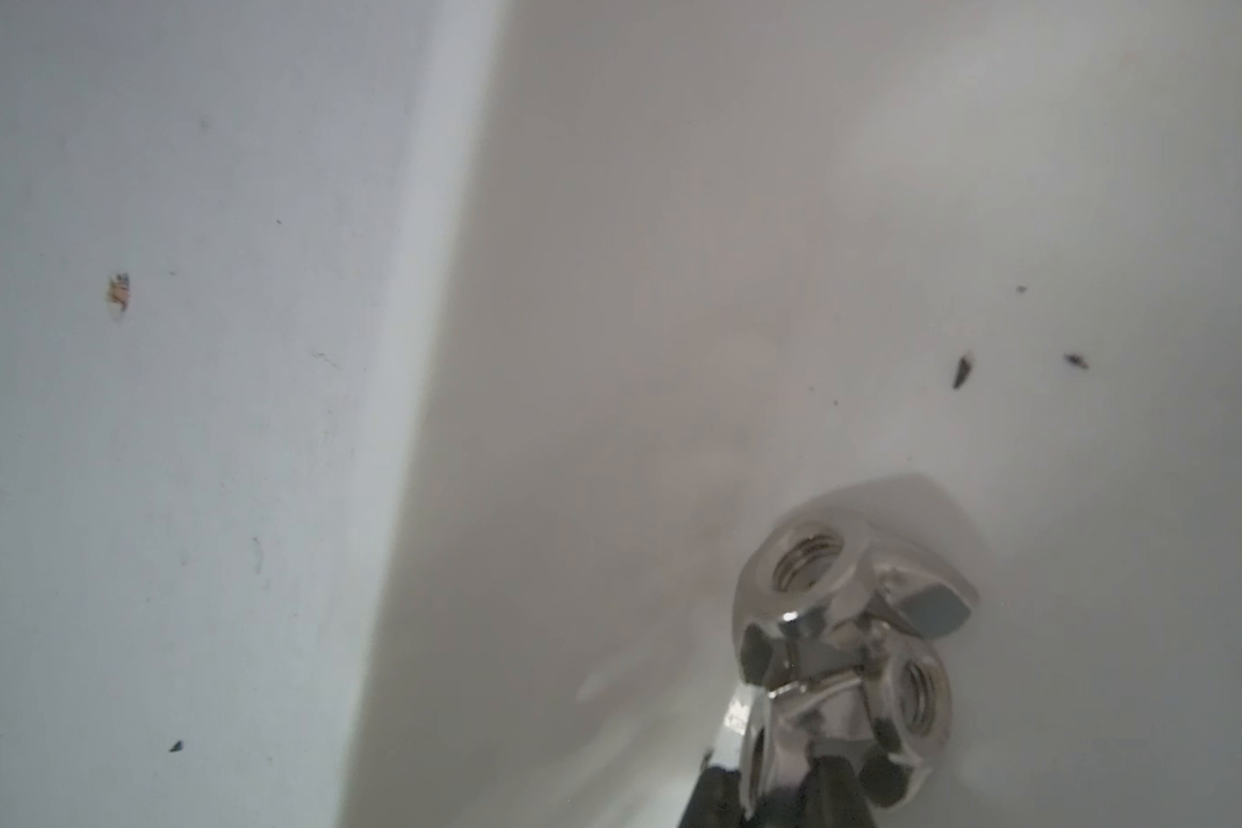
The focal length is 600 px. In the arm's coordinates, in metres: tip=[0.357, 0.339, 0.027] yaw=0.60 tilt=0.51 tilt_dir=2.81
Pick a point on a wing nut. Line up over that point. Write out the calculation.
Wing nut: pixel (840, 707)
Where the gripper would land: (761, 733)
Gap right in the image ≈ 0.014 m
Gap up in the image ≈ 0.010 m
Image right, in the arm's axes = (cos(yaw), sin(yaw)) = (cos(0.60), sin(0.60)) = (0.825, 0.565)
Image up, in the arm's axes = (-sin(yaw), cos(yaw)) = (-0.565, 0.825)
Move = gap right * image right + gap up * image up = 0.014 * (0.825, 0.565) + 0.010 * (-0.565, 0.825) = (0.006, 0.016) m
Target = tip + move = (0.357, 0.339) + (0.006, 0.016) = (0.363, 0.355) m
Distance to move = sqrt(0.006^2 + 0.016^2) = 0.017 m
Lined up before moving (within 0.02 m)? 0.017 < 0.02, so yes
